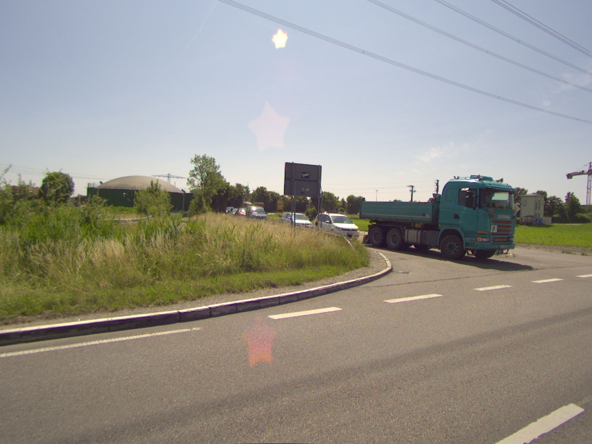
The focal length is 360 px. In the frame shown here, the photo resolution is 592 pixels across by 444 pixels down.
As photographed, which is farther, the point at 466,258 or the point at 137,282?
the point at 466,258

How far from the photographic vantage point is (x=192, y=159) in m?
64.9

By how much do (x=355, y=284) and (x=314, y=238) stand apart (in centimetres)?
464

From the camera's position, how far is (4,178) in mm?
14906

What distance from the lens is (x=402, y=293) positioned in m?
8.11

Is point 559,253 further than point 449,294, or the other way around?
point 559,253

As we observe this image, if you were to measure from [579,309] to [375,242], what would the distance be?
513 inches

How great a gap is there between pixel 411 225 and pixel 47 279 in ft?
50.0

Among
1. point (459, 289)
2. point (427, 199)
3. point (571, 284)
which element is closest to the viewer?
point (459, 289)

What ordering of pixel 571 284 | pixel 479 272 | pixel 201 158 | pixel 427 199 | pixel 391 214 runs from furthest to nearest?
pixel 201 158 → pixel 391 214 → pixel 427 199 → pixel 479 272 → pixel 571 284

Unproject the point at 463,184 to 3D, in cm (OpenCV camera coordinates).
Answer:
(702, -153, 1570)

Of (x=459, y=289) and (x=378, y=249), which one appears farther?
(x=378, y=249)

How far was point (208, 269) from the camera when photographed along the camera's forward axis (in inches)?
339

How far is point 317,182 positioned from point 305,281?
11.1 metres

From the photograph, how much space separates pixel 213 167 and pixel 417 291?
59415mm

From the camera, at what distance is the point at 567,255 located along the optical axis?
747 inches

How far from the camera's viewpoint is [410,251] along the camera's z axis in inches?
679

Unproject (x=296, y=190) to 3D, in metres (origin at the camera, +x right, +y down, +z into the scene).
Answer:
(0.02, -1.57, 18.75)

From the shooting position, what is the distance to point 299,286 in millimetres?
7841

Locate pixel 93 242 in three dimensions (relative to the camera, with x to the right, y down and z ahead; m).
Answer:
(-4.46, 0.43, 7.83)

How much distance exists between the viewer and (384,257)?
13600mm

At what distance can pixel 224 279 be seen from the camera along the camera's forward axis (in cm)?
724

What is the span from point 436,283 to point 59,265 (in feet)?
29.0
